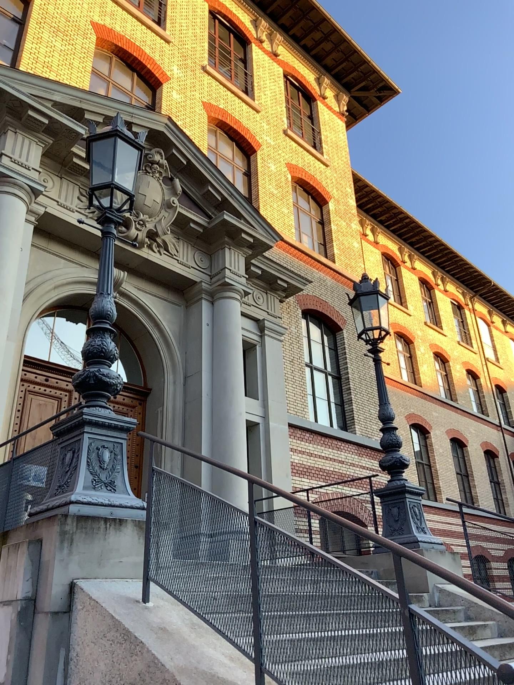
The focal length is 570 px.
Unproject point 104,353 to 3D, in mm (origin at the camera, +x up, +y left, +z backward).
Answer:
(-144, 1226, -4605)

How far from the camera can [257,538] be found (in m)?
2.82

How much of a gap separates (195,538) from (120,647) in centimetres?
65

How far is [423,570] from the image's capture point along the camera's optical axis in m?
1.93

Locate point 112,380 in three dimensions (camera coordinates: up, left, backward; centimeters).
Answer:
(-35, 114, -451)

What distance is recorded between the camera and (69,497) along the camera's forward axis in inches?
150

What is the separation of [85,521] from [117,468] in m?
0.53

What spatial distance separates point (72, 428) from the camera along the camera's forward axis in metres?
4.41

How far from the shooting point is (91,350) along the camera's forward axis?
4.66 metres

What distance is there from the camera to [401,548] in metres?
2.01

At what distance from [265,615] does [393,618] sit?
82 centimetres

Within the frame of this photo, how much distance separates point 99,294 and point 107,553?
82.9 inches

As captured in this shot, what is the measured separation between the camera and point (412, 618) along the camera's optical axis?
1934 mm

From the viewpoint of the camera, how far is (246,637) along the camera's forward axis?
272cm

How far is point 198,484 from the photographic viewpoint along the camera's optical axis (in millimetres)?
3338

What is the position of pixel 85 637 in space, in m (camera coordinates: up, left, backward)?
(-1.68, 0.95, -3.17)
